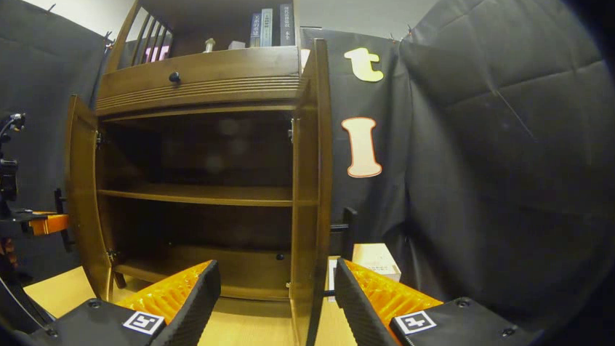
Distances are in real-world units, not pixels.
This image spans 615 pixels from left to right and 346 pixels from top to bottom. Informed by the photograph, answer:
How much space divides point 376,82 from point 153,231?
4.491 feet

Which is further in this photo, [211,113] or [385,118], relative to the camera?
[385,118]

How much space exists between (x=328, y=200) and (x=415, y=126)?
1.107 meters

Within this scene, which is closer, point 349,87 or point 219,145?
point 219,145

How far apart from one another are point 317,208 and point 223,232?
75.7cm

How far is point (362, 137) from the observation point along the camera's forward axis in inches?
44.99

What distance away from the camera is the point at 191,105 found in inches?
17.45

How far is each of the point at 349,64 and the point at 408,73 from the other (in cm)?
35.4

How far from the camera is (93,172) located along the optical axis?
16.23 inches

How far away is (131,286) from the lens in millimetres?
498

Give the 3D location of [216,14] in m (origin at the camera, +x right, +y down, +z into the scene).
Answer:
(-0.348, -0.742, 0.699)

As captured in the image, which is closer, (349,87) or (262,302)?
(262,302)

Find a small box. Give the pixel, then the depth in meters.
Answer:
[377, 260], 0.715 meters

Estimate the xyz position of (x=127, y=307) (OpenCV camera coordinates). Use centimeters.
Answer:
(-7.6, 7.0, 6.3)

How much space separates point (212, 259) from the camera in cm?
66.9

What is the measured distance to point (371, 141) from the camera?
1.148 metres

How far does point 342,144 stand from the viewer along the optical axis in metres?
1.133

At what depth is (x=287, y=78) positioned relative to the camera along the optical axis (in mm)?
457
